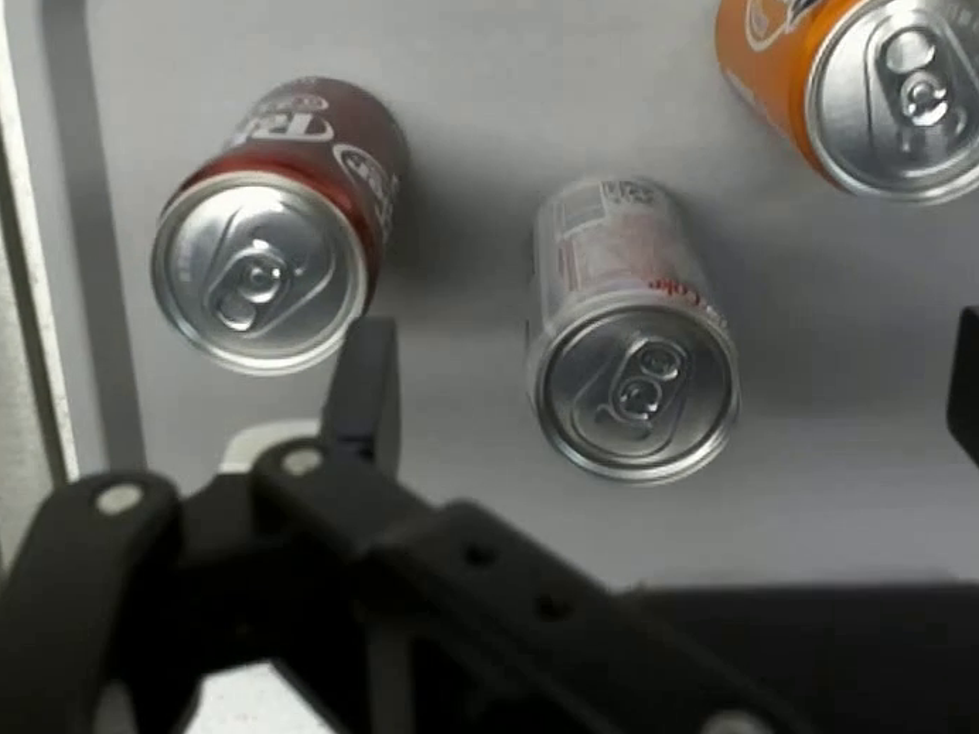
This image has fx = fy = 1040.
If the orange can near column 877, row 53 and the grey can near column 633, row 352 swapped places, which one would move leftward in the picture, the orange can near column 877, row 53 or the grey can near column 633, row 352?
the orange can
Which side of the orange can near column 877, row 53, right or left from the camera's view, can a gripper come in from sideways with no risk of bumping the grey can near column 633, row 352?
right
